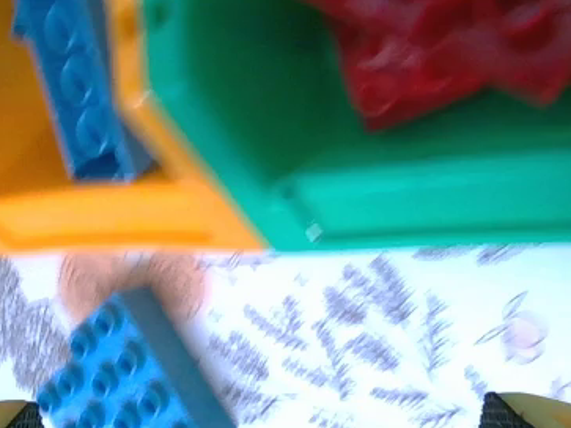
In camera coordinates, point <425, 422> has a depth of 18.9 centimetres.
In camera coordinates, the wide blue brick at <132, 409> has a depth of 21.7 centimetres.
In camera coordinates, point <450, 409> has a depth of 18.4 centimetres.
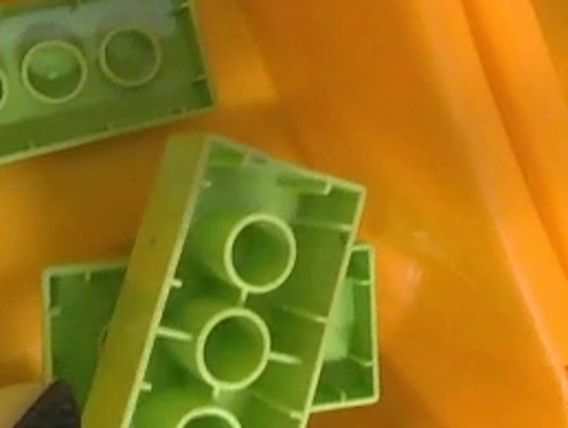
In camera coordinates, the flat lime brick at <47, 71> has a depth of 17.7 centimetres.
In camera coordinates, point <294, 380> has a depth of 15.4 centimetres.
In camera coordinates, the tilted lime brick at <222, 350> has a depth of 15.2 centimetres.
